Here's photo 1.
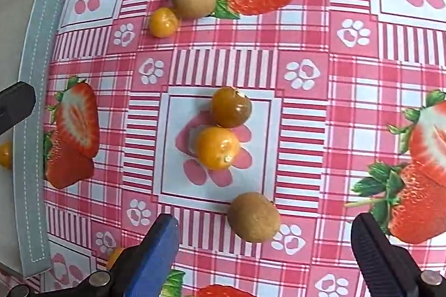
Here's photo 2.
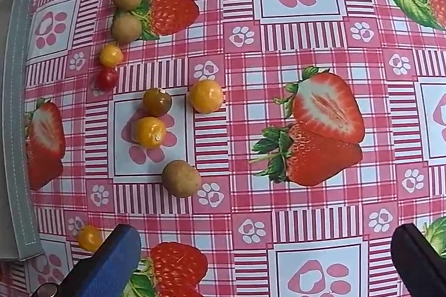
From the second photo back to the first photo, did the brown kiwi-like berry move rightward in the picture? yes
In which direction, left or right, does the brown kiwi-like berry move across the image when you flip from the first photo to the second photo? left
